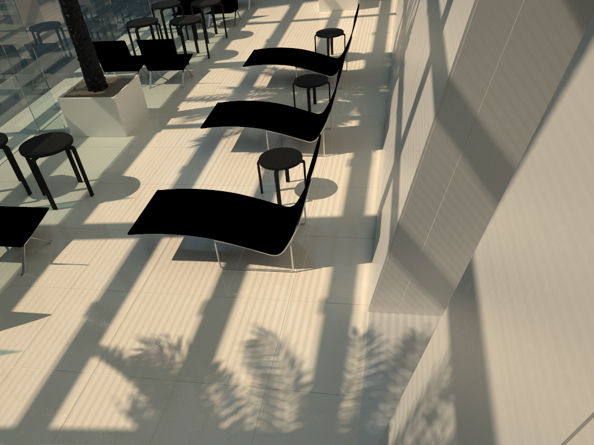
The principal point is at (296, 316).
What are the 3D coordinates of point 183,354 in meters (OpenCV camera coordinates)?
(-1.06, 0.36, 4.74)

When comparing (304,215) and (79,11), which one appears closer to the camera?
(304,215)

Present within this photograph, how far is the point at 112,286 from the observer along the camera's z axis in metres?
5.56

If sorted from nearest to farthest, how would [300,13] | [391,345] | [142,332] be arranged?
[391,345] < [142,332] < [300,13]

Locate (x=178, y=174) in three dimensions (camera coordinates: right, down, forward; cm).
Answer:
(-171, -206, 732)

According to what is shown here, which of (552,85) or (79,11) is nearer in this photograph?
(552,85)

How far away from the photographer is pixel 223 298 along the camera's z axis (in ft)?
17.3

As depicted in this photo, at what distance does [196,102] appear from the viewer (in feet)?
30.4

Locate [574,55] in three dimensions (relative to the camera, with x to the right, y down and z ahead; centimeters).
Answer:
(79, -74, 144)

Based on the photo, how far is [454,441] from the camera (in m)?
1.72

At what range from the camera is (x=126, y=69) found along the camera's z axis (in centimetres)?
991

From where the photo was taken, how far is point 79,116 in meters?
8.27

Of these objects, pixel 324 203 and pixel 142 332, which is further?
pixel 324 203

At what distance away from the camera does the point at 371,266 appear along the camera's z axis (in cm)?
547

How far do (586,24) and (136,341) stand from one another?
4.29 m

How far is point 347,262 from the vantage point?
5554mm

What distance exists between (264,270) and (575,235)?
4454 mm

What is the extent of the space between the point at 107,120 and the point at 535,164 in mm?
8167

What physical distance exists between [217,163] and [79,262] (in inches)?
103

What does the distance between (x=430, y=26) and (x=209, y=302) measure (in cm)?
349

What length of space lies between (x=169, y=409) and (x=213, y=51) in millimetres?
9859

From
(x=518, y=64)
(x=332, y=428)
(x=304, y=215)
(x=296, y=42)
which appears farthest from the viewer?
(x=296, y=42)

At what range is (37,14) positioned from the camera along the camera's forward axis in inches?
339
